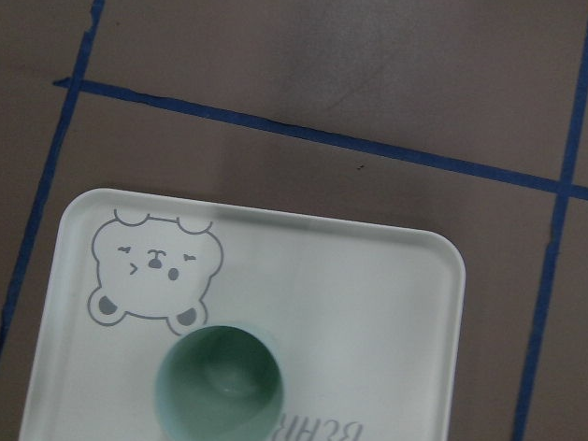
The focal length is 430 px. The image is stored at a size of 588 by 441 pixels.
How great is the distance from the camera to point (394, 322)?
328 millimetres

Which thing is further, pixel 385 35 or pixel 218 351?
pixel 385 35

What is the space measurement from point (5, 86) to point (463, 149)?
372 millimetres

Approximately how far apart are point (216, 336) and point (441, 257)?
0.594ft

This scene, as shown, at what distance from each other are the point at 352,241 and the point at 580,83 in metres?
0.22

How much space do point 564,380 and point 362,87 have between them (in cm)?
27.3

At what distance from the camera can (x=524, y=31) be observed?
349 millimetres

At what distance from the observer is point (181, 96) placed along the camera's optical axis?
348mm

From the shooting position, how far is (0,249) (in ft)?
1.11

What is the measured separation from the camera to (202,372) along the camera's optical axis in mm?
321

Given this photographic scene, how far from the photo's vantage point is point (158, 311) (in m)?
0.33

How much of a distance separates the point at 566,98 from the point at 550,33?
0.06 metres

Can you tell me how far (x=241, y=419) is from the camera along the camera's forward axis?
0.980ft

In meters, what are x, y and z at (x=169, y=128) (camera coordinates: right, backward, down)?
(-0.099, -0.345, -0.074)

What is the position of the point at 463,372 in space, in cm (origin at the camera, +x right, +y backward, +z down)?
(12.7, -32.5, 11.4)

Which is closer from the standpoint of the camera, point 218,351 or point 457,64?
point 218,351

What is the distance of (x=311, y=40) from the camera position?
35.1 cm

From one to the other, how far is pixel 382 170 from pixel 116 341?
0.24m

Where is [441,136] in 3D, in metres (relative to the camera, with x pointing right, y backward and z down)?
(0.117, -0.342, -0.066)

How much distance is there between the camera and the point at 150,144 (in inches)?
13.55
